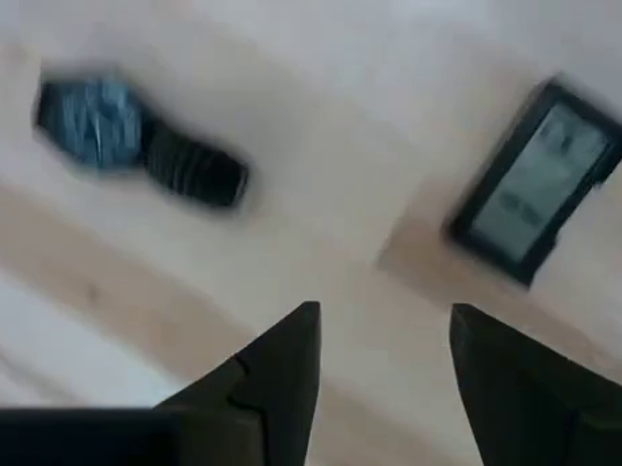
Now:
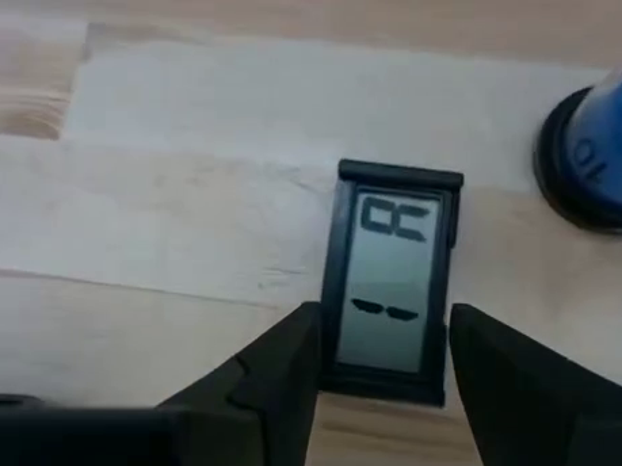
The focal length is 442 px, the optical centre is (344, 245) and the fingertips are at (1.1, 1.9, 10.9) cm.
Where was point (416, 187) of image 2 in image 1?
[598, 126]
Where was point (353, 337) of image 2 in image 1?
[487, 218]
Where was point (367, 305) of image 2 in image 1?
[509, 199]
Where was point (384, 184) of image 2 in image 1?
[577, 111]
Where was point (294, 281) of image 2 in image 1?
[462, 148]
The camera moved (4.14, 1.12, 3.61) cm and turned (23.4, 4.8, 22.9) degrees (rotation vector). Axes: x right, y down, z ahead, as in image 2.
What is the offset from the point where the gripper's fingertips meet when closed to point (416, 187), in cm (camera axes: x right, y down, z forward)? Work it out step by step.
Match in image 1: (598, 126)
Lens distortion: small
Corrected for the turn = (598, 126) rotated by (-23.4, -4.8, -22.9) degrees = (513, 232)
Shift in x = 513 − 416 = 97 px
Pixels from centre = 513 − 344 = 169 px
Depth = (focal length × move right − pixels from centre × move ahead) ÷ shift = (442 × 4.14 − 169 × 3.61) ÷ 97 = (1829.88 − 610.09) ÷ 97 = 1219.79 ÷ 97 = 12.6 cm
Right of the camera = (x − centre x) × depth ÷ focal length = (416 − 344) × 12.6 ÷ 442 = 2.1 cm
Down from the camera = (y − centre y) × depth ÷ focal length = (187 − 245) × 12.6 ÷ 442 = -1.7 cm
From the fingertips = (right, down, depth) − fingertips = (2.1, -1.7, 12.6) − (1.1, 1.9, 10.9) = (1.0, -3.6, 1.7) cm
Between the fingers? no
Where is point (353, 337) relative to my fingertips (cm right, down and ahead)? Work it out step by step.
Match in image 1: (487, 218)
Lens distortion: small
Corrected for the turn = (487, 218) rotated by (-23.4, -4.8, -22.9) degrees = (466, 350)
Shift in x = 466 − 353 = 113 px
Pixels from centre = 466 − 344 = 122 px
Depth = (focal length × move right − pixels from centre × move ahead) ÷ shift = (442 × 4.14 − 122 × 3.61) ÷ 113 = (1829.88 − 440.42) ÷ 113 = 1389.46 ÷ 113 = 12.3 cm
Right of the camera = (x − centre x) × depth ÷ focal length = (353 − 344) × 12.3 ÷ 442 = 0.3 cm
Down from the camera = (y − centre y) × depth ÷ focal length = (337 − 245) × 12.3 ÷ 442 = 2.6 cm
From the fingertips = (right, down, depth) − fingertips = (0.3, 2.6, 12.3) − (1.1, 1.9, 10.9) = (-0.8, 0.7, 1.4) cm
Between the fingers? maybe
